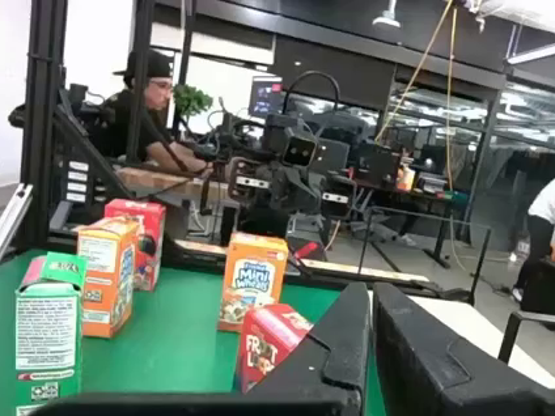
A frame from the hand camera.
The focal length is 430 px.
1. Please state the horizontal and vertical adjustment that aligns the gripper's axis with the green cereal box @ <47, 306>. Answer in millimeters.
Left: 211mm; down: 95mm.
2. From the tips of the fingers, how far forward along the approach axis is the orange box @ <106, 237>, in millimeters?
314mm.
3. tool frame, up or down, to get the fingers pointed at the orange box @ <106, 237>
Down.
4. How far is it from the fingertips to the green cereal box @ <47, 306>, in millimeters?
281mm.
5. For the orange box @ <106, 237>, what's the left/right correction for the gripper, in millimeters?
Left: 251mm.
